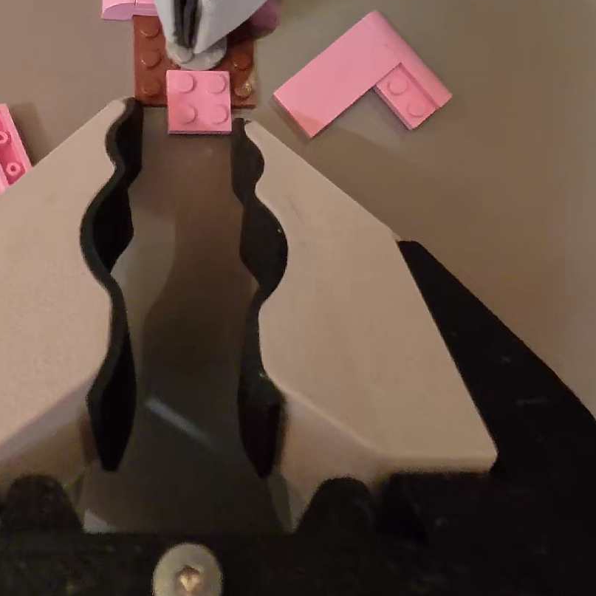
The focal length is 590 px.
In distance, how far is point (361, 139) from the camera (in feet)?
0.535

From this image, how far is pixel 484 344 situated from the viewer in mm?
84

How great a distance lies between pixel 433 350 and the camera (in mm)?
83

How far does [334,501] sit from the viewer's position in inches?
2.59

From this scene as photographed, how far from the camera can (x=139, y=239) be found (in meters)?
0.142

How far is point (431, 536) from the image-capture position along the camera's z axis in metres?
0.066

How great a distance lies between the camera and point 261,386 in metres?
0.079
